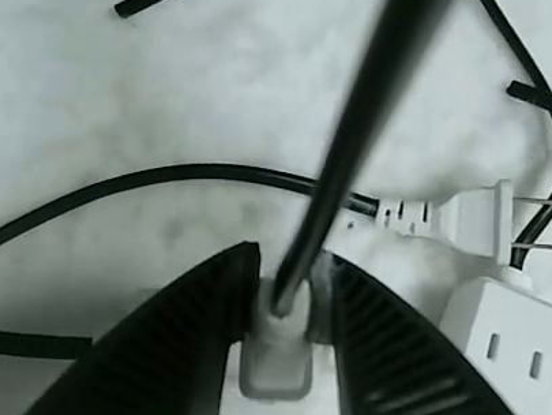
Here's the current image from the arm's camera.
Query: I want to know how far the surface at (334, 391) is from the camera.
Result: Looks like 6.7 in.
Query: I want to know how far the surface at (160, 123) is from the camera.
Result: Looks like 7.4 in.
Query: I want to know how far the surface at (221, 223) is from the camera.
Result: Looks like 7.1 in.
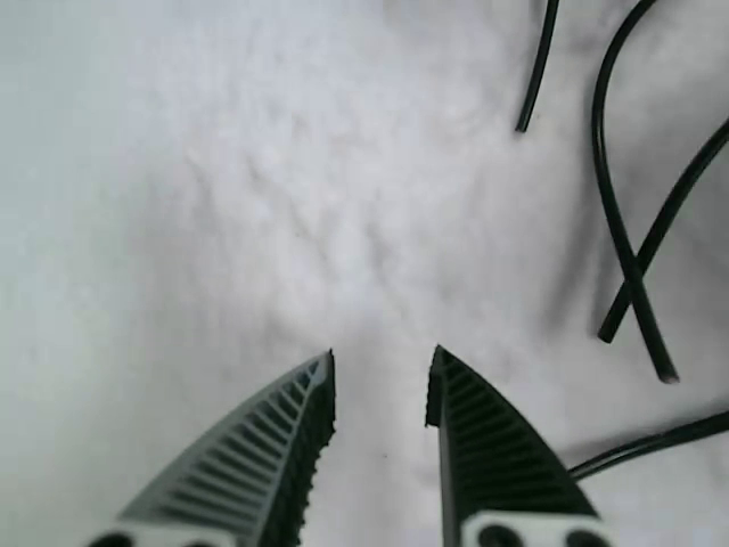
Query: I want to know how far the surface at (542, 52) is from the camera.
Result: Looks like 5.5 in.
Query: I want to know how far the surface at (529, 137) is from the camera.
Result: Looks like 5.5 in.
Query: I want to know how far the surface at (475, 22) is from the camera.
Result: Looks like 5.7 in.
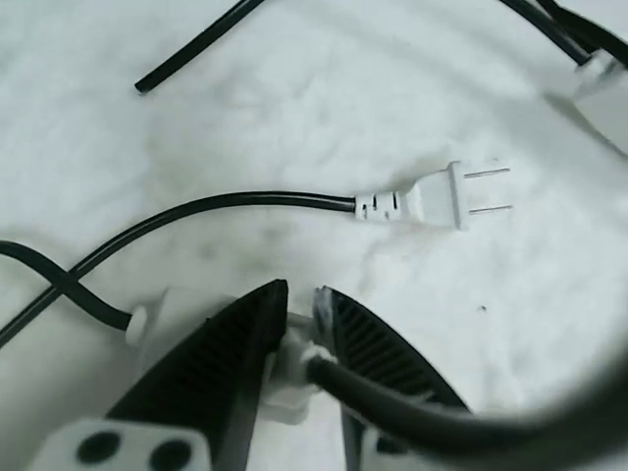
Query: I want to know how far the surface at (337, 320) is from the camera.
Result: Looks like 4.6 in.
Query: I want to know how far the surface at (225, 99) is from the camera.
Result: Looks like 6.9 in.
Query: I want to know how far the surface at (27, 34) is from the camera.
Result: Looks like 7.1 in.
